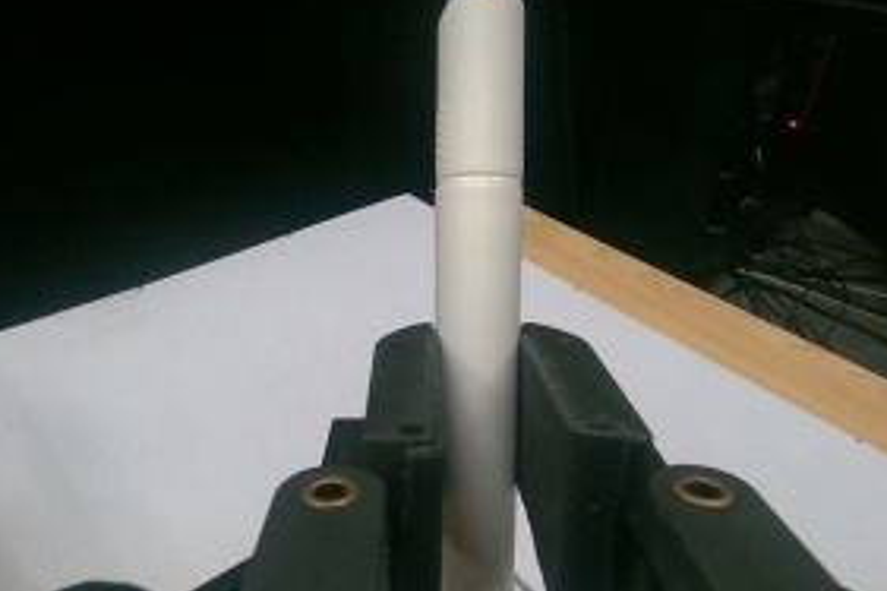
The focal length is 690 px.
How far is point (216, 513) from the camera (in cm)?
33.4
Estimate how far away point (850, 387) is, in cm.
43.6
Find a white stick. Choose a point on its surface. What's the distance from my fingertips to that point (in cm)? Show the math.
Where the fingertips would meet: at (457, 377), depth ~ 11.2 cm
White stick: at (481, 64), depth ~ 9.3 cm
Forward = object depth - fingertip depth = 9.3 - 11.2 = -1.9 cm
Right of the fingertips ~ 0.2 cm
Down from the fingertips ~ -4.4 cm
Distance = sqrt(forward**2 + right**2 + down**2) = sqrt((-1.9)**2 + 0.2**2 + (-4.4)**2) = 4.8 cm
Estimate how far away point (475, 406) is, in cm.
9.7
